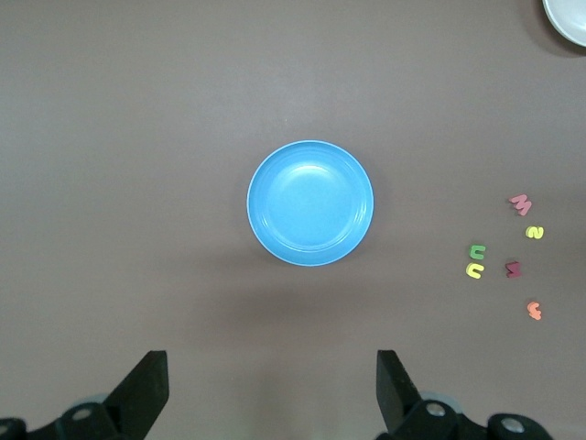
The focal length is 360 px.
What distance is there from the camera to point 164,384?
0.15 meters

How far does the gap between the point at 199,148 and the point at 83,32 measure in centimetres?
24.3

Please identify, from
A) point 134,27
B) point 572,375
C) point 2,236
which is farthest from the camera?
point 572,375

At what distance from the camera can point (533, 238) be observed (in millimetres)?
589

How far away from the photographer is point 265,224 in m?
0.57

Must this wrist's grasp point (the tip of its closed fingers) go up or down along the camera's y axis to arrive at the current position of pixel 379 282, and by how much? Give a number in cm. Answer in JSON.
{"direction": "down", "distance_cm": 3.7}

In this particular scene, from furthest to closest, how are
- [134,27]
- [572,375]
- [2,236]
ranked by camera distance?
[572,375] > [2,236] > [134,27]

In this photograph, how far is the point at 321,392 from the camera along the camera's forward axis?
634mm

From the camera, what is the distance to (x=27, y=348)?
2.024 ft

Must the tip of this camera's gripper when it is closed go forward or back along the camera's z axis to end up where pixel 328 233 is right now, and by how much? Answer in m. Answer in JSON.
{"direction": "forward", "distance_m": 0.415}

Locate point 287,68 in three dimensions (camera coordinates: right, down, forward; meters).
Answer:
(-0.012, -0.240, 0.545)

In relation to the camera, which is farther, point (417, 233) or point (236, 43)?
point (417, 233)

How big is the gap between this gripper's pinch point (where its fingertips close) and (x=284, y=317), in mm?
457

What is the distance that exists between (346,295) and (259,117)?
12.83 inches

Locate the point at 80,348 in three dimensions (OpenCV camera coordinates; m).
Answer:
(-0.379, 0.219, 0.618)

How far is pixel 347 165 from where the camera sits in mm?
556

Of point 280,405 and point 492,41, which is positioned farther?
point 280,405

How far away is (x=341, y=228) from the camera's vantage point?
1.894ft

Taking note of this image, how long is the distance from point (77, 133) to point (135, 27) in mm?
188

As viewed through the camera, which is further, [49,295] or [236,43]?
[49,295]

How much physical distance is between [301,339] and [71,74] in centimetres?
56.6

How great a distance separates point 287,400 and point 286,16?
0.64 metres

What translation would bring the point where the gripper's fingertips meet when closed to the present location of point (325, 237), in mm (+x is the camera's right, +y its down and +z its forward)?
(59, -40, 416)

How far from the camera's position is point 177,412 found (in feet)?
2.10

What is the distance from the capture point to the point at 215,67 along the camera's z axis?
1.787 feet

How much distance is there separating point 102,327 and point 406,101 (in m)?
0.63

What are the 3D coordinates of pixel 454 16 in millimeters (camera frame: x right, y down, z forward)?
(242, -316, 535)
